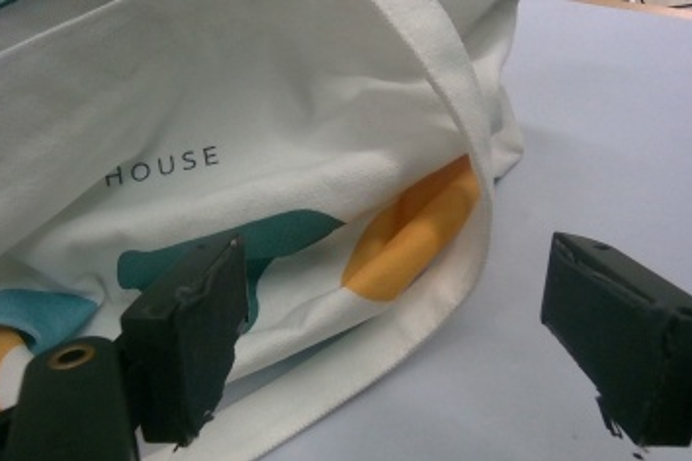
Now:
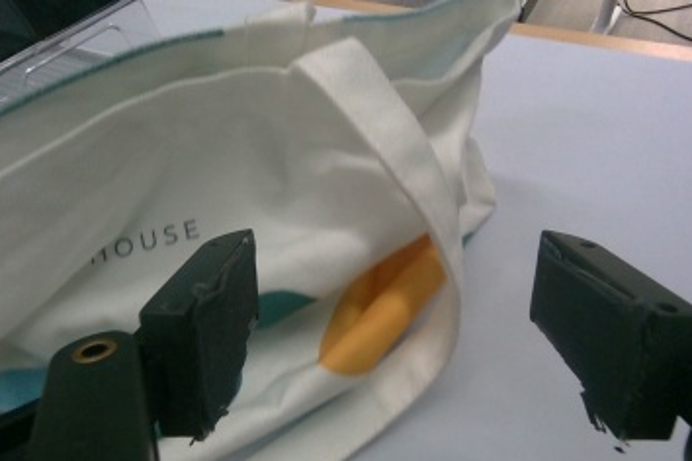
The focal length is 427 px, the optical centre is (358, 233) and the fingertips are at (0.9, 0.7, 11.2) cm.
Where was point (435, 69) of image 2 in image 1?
out of view
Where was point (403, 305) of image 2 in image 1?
[433, 232]
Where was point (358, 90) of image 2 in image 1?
out of view
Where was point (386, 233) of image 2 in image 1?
[418, 157]
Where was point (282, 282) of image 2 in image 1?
[307, 201]
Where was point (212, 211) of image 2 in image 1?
[234, 136]
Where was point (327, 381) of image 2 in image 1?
[354, 305]
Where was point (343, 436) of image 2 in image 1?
[366, 362]
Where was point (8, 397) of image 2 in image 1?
[19, 312]
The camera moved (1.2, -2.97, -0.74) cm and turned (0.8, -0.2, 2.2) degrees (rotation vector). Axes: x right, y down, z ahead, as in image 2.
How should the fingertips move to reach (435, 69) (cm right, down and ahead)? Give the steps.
In image 1: out of view, so can't triangulate
Estimated depth ≈ 20.0 cm
Right of the camera = (x − centre x) × depth / focal length = (435 − 358) × 20.0 / 427 = 3.6 cm
Down from the camera = (y − centre y) × depth / focal length = (69 − 233) × 20.0 / 427 = -7.7 cm
From the fingertips = (right, down, depth) − fingertips = (3.6, -7.7, 20.0) − (0.9, 0.7, 11.2) = (2.7, -8.4, 8.8) cm
Between the fingers? no
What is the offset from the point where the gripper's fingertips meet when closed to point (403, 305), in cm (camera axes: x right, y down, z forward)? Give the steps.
In image 1: (433, 232)
Lens distortion: small
Corrected for the turn = (433, 232) rotated by (-0.8, 0.2, -2.2) degrees = (435, 235)
Disparity in y = 235 − 305 = -70 px
Pixels from centre = 235 − 233 = 2 px
Depth = (focal length × move down − pixels from centre × move ahead) / disparity = (427 × (-2.97) − 2 × (-0.74)) / (-70) = (-1268.19 − (-1.48)) / (-70) = -1266.71 / (-70) = 18.1 cm
Right of the camera = (x − centre x) × depth / focal length = (403 − 358) × 18.1 / 427 = 1.9 cm
Down from the camera = (y − centre y) × depth / focal length = (305 − 233) × 18.1 / 427 = 3.1 cm
From the fingertips = (right, down, depth) − fingertips = (1.9, 3.1, 18.1) − (0.9, 0.7, 11.2) = (1.0, 2.4, 6.9) cm
Between the fingers? no
